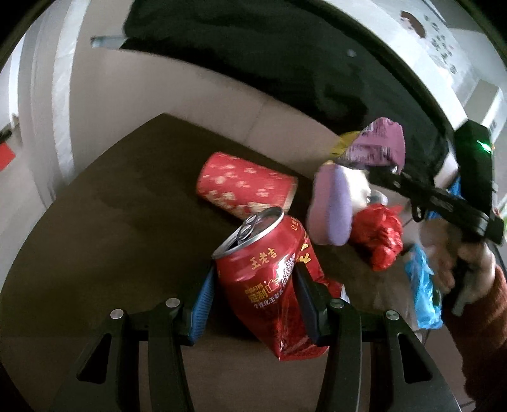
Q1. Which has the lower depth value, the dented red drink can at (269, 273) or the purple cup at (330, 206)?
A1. the dented red drink can

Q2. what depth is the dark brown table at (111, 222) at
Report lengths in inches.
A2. roughly 5.4 inches

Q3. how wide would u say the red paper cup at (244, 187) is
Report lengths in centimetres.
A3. roughly 5.4 centimetres

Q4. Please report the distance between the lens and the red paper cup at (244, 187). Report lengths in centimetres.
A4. roughly 16.4 centimetres

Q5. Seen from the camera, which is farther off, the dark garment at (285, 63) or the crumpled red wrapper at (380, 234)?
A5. the crumpled red wrapper

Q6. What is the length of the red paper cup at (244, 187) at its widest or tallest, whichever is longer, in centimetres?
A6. roughly 8.4 centimetres

